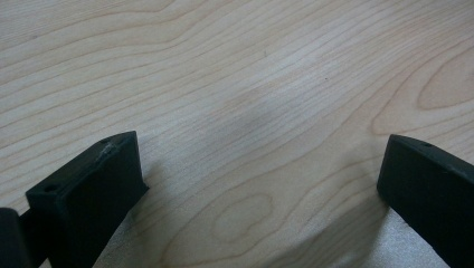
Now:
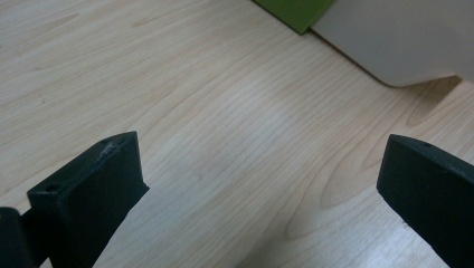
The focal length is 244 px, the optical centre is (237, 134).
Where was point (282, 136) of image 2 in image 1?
[369, 29]
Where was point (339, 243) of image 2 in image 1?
hidden
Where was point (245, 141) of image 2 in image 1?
[322, 27]
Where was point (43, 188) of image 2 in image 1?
on the gripper
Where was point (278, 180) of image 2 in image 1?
[363, 72]
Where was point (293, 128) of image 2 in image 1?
[383, 23]
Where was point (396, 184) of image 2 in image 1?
on the gripper
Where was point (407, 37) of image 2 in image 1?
out of view
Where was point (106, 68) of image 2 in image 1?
out of view
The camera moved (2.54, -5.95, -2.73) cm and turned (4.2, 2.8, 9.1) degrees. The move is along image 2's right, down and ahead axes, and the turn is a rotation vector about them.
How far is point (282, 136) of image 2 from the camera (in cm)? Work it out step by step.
Match in image 1: (369, 29)
Lens distortion: small
Corrected for the turn = (369, 29) rotated by (-4.2, -2.8, -9.1) degrees = (335, 34)
Shift in y = 34 - 136 = -102 px
Pixels from centre = 34 - 134 = -100 px
Depth = (focal length * move down - pixels from centre * move ahead) / shift = (244 * (-5.95) - (-100) * (-2.73)) / (-102) = (-1451.8 - 273) / (-102) = -1724.8 / (-102) = 16.9 cm
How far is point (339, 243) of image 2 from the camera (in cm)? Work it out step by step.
Match in image 1: hidden, so can't triangulate
Estimated depth ~ 13.3 cm
